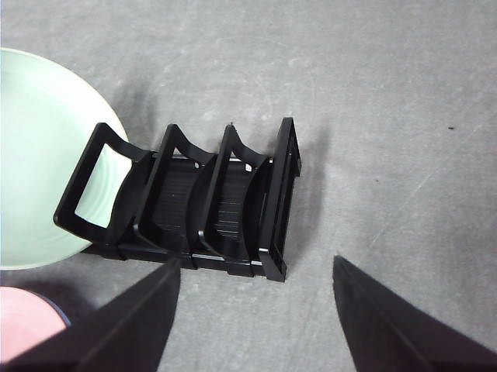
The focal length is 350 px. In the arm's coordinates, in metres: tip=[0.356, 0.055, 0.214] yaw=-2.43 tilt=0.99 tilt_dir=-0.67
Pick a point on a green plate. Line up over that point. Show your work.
Green plate: pixel (31, 155)
Going straight down, the gripper lands at: (317, 353)
Gap right in the image ≈ -0.260 m
Gap up in the image ≈ 0.175 m
Image right, in the arm's axes = (cos(yaw), sin(yaw)) = (cos(-2.43), sin(-2.43)) = (-0.757, -0.653)
Image up, in the arm's axes = (-sin(yaw), cos(yaw)) = (0.653, -0.757)
Move = gap right × image right + gap up × image up = -0.260 × (-0.757, -0.653) + 0.175 × (0.653, -0.757) = (0.311, 0.037) m
Target = tip + move = (0.356, 0.055) + (0.311, 0.037) = (0.667, 0.092) m
Distance to move = √(0.311² + 0.037²) = 0.313 m
Already lined up (within 0.02 m)? 0.313 ≥ 0.02, so no
